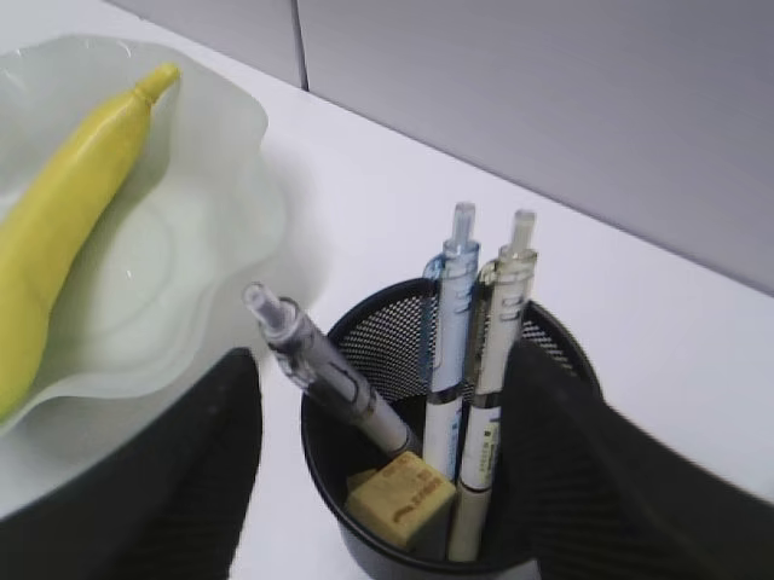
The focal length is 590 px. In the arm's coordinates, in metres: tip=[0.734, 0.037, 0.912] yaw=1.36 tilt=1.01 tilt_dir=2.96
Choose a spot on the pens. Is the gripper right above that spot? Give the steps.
Pens: pixel (452, 344)
Going straight down, the gripper lands at: (393, 472)
Offset right in the picture ≈ 0.017 m
Offset up in the picture ≈ 0.023 m
Picture right, in the arm's axes = (cos(yaw), sin(yaw)) = (cos(1.36), sin(1.36)) = (0.209, 0.978)
Picture up, in the arm's axes = (-sin(yaw), cos(yaw)) = (-0.978, 0.209)
Move = offset right × picture right + offset up × picture up = 0.017 × (0.209, 0.978) + 0.023 × (-0.978, 0.209) = (-0.019, 0.021) m
Goal = tip + move = (0.734, 0.037) + (-0.019, 0.021) = (0.715, 0.058) m
Length of the move = √((-0.019)² + 0.021²) = 0.028 m
Lined up (within 0.02 m)? 0.028 ≥ 0.02, so no
